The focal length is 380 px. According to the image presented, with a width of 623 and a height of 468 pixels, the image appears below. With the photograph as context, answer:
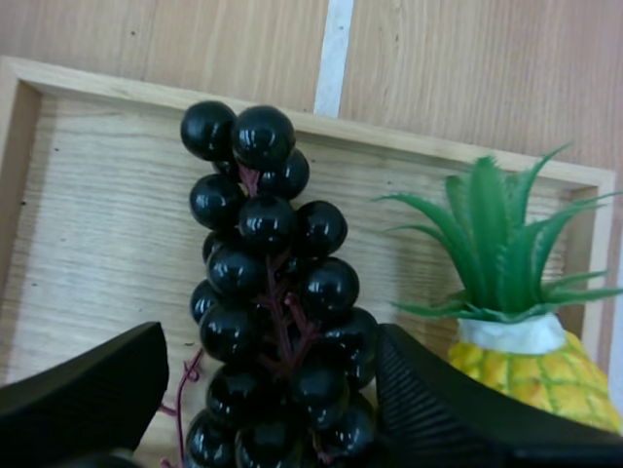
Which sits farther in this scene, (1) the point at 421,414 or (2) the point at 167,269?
(2) the point at 167,269

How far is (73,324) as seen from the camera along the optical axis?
0.525ft

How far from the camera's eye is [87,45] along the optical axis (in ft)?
0.563

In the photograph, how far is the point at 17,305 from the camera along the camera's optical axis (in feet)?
0.520

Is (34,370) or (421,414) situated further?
(34,370)

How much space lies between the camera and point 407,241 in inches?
6.84

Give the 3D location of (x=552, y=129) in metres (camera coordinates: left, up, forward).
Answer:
(-0.120, 0.055, 0.188)

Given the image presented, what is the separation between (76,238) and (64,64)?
8.1 centimetres

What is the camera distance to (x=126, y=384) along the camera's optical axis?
9.3 cm

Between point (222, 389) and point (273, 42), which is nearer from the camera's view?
point (222, 389)

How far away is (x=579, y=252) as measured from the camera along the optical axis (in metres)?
0.172

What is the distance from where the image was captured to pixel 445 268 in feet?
0.574

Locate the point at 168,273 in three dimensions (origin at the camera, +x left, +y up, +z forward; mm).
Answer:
(63, -16, 164)

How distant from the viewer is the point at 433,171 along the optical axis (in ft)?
0.571

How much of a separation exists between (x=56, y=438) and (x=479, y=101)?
0.203 m

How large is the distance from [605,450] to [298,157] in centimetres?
11.6

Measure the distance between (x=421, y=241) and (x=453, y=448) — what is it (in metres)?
0.119
